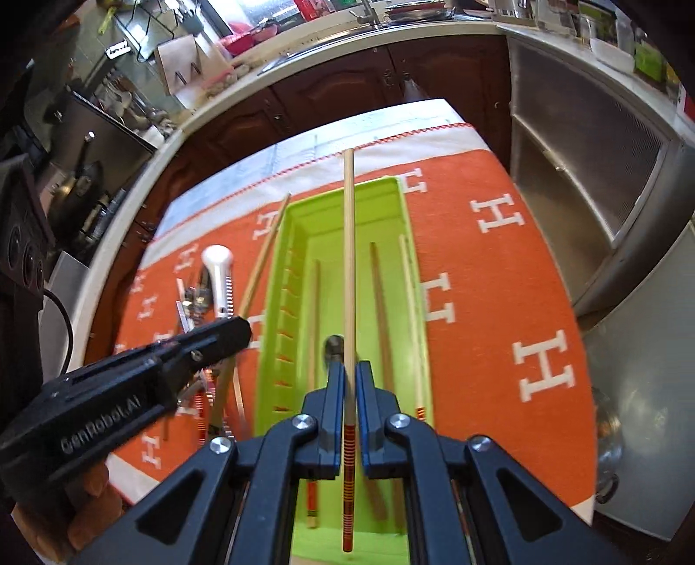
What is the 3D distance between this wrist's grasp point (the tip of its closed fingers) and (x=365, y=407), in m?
0.041

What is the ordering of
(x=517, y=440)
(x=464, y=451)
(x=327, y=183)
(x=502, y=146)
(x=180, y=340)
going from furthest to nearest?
(x=502, y=146)
(x=327, y=183)
(x=517, y=440)
(x=180, y=340)
(x=464, y=451)

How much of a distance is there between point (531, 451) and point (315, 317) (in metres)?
0.209

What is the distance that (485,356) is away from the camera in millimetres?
174

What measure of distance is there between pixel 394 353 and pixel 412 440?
0.128 m

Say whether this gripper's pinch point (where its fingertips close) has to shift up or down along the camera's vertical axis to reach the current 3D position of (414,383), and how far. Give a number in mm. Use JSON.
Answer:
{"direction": "down", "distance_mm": 23}

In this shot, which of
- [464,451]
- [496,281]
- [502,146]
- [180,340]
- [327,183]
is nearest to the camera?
[464,451]

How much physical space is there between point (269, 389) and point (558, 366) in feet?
0.708

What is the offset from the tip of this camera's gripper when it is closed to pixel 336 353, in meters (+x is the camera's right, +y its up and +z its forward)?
(-0.010, -0.006, 0.075)

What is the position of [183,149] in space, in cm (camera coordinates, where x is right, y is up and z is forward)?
(-56.0, 50.8, 66.9)

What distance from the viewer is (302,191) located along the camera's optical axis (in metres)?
0.334

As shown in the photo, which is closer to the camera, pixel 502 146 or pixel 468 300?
pixel 468 300

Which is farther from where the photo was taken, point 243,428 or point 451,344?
point 243,428

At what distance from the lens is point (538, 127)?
0.481 meters

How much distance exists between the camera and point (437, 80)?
1.860 feet

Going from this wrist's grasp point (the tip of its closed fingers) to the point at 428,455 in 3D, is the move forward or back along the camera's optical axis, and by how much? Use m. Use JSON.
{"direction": "back", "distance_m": 0.067}

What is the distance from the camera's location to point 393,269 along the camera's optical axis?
0.229 m

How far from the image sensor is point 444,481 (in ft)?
0.171

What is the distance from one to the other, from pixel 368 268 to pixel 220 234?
0.255 metres

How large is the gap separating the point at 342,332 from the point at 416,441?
0.155 metres

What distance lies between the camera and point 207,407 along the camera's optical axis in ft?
0.778

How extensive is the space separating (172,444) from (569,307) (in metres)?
0.429

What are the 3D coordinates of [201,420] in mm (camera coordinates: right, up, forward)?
(-157, -129, 232)

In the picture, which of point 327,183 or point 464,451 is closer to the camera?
point 464,451

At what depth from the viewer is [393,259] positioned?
0.234m

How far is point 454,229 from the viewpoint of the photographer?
0.229 meters

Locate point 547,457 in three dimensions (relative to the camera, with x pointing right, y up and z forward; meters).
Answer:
(0.140, -0.111, 0.122)
